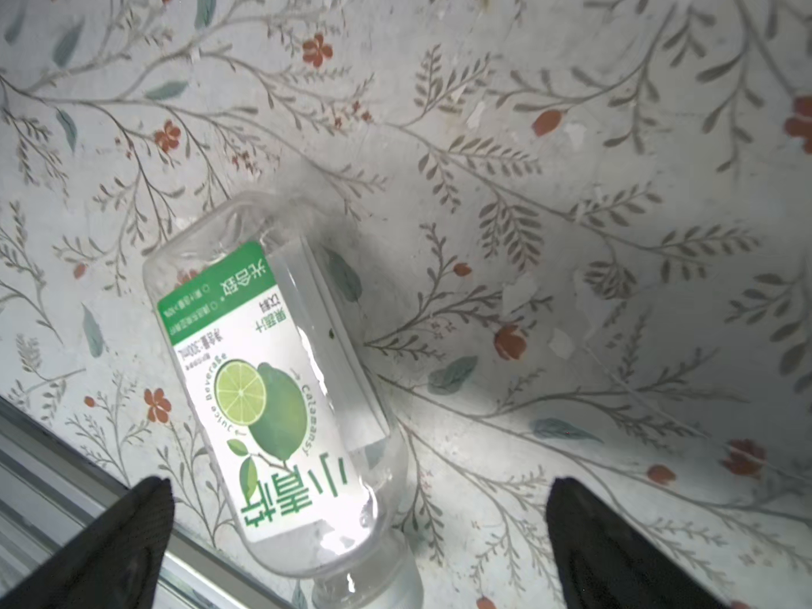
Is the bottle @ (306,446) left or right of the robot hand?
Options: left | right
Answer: left
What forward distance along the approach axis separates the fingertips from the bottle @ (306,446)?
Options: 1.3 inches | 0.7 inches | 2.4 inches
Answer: 1.3 inches
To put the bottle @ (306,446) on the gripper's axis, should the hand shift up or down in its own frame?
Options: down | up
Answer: down
